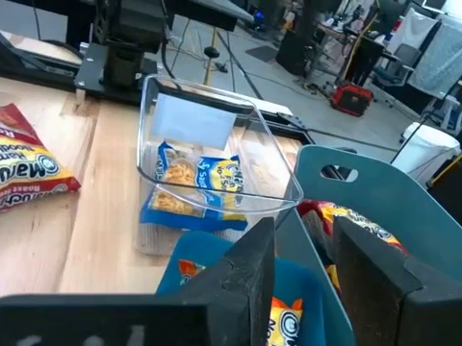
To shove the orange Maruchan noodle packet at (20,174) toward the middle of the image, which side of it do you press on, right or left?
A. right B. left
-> B
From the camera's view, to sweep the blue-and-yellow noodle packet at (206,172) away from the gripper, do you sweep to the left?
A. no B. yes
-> B
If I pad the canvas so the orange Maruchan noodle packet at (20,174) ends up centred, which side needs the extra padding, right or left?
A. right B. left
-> B
